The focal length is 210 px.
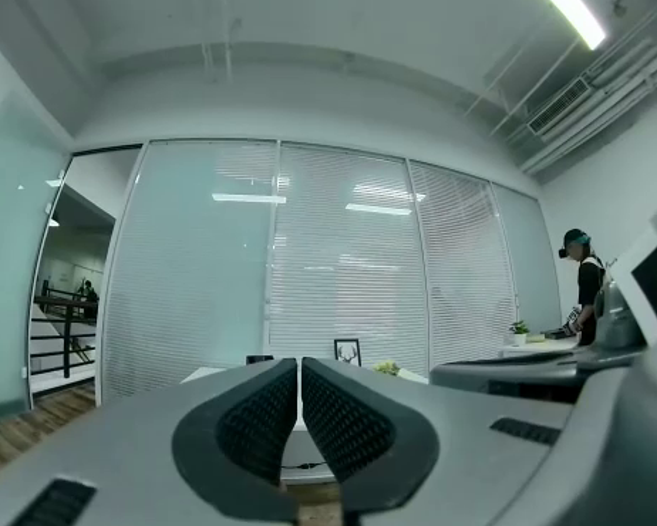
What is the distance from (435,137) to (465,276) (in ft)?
4.680

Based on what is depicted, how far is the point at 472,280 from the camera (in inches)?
64.52

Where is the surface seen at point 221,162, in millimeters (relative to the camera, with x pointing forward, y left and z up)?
(1362, 782, 748)

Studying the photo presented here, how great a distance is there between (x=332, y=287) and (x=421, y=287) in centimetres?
65.9

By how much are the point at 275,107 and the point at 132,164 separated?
4.405 feet

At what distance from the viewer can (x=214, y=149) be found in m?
1.372

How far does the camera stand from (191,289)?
1145mm

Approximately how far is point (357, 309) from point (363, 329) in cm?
13.1

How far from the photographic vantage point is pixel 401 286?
1.475 meters

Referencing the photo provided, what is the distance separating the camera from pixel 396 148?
175.6 cm

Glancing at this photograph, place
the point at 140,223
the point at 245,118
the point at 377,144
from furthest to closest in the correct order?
1. the point at 377,144
2. the point at 245,118
3. the point at 140,223

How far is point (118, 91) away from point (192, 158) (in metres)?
1.635

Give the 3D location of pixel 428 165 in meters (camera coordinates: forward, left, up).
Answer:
(1.812, -0.942, 0.877)

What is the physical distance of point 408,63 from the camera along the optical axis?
1.642m

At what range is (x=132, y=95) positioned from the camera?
1279 millimetres

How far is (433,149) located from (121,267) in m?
2.790

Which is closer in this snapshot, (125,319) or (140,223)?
(125,319)

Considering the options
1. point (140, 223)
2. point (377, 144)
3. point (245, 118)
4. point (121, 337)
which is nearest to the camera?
point (121, 337)

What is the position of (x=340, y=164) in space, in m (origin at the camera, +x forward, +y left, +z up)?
(1.590, -0.109, 0.772)

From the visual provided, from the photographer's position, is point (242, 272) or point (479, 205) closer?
point (242, 272)

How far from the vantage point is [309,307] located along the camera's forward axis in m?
1.301

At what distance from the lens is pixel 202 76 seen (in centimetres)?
150.2
